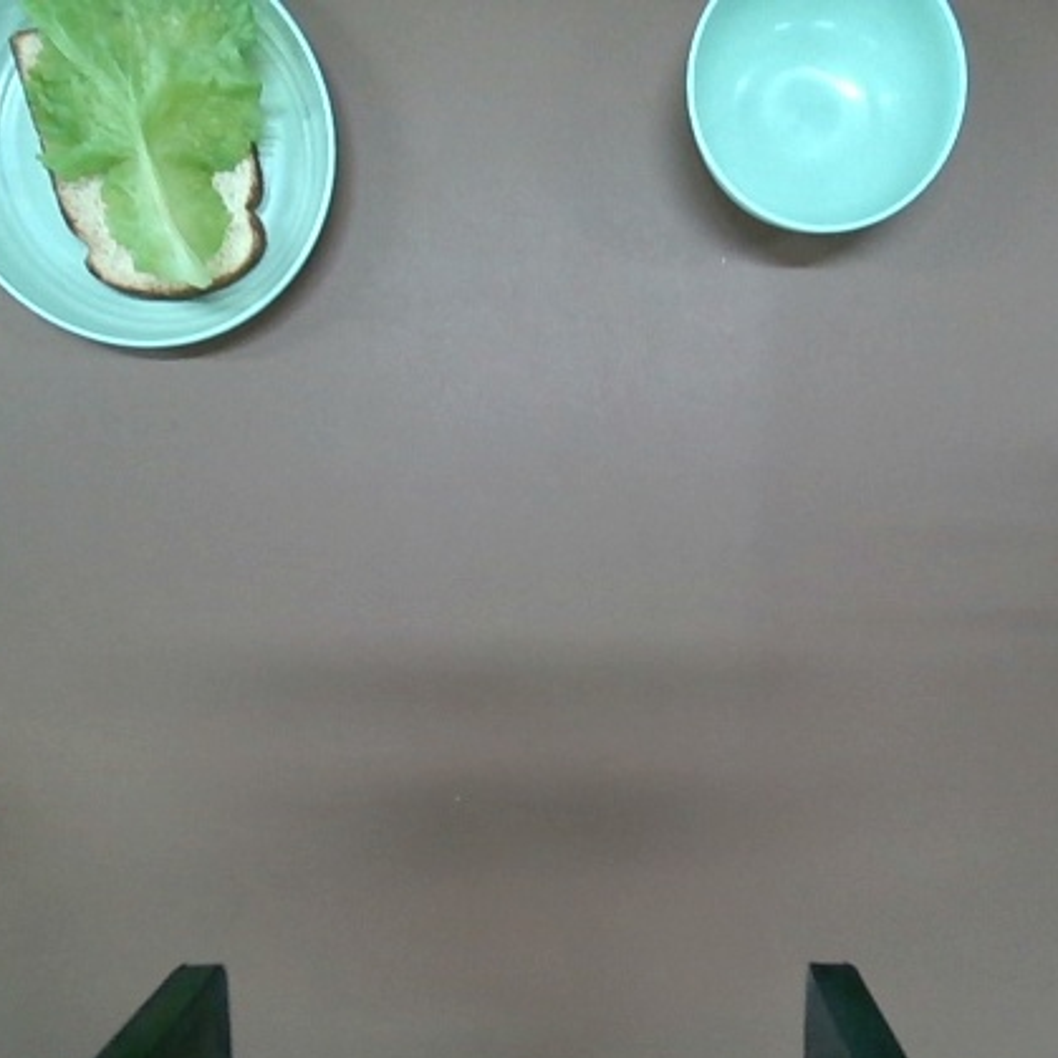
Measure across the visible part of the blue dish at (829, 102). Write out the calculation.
Actual span ≈ 13.3 cm
Edge pixels: (690, 116), (963, 116)
Span in the image = 963 − 690 = 273 px
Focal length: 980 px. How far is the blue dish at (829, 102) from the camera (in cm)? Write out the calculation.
Distance from the camera = focal length × actual span ÷ span in the image = 980 × 13.3 ÷ 273 = 47.7 cm
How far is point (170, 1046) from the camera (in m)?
0.129
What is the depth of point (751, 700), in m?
0.563
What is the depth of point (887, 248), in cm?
52.7
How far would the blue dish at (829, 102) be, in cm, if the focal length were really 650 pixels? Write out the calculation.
Distance from the camera = focal length × actual span ÷ span in the image = 650 × 13.3 ÷ 273 = 31.7 cm
